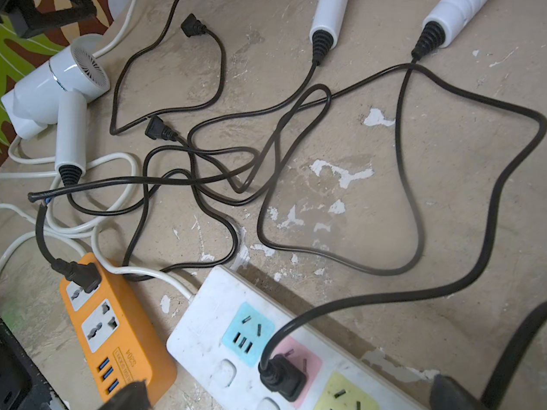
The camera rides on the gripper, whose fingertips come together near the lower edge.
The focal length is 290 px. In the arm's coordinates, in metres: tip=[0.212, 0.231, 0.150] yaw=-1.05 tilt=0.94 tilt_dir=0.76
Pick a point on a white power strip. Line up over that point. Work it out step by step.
White power strip: pixel (217, 296)
Where the gripper would land: (342, 388)
Gap right in the image ≈ -0.098 m
Gap up in the image ≈ 0.063 m
Image right, in the arm's axes = (cos(yaw), sin(yaw)) = (cos(-1.05), sin(-1.05)) = (0.498, -0.867)
Image up, in the arm's axes = (-sin(yaw), cos(yaw)) = (0.867, 0.498)
Move = gap right · image right + gap up · image up = -0.098 · (0.498, -0.867) + 0.063 · (0.867, 0.498) = (0.006, 0.116) m
Target = tip + move = (0.212, 0.231) + (0.006, 0.116) = (0.218, 0.347) m
Length of the move = √(0.006² + 0.116²) = 0.116 m
Lined up to begin with (within 0.02 m)? 0.116 ≥ 0.02, so no
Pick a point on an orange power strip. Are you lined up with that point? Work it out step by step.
Orange power strip: pixel (135, 333)
Where the gripper would land: (342, 388)
Gap right in the image ≈ -0.177 m
Gap up in the image ≈ 0.038 m
Image right, in the arm's axes = (cos(yaw), sin(yaw)) = (cos(-1.05), sin(-1.05)) = (0.498, -0.867)
Image up, in the arm's axes = (-sin(yaw), cos(yaw)) = (0.867, 0.498)
Move = gap right · image right + gap up · image up = -0.177 · (0.498, -0.867) + 0.038 · (0.867, 0.498) = (-0.055, 0.172) m
Target = tip + move = (0.212, 0.231) + (-0.055, 0.172) = (0.157, 0.403) m
Length of the move = √((-0.055)² + 0.172²) = 0.181 m
Lined up (within 0.02 m)? 0.181 ≥ 0.02, so no
